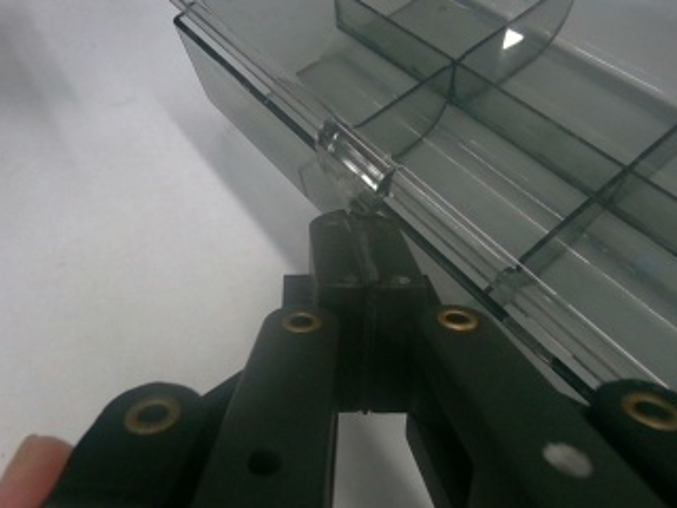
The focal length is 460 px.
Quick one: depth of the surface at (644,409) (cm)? 6
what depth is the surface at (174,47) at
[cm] 20
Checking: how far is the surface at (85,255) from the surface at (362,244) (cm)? 11
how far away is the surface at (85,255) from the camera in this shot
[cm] 15
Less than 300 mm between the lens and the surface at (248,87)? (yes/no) yes
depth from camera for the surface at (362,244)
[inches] 4
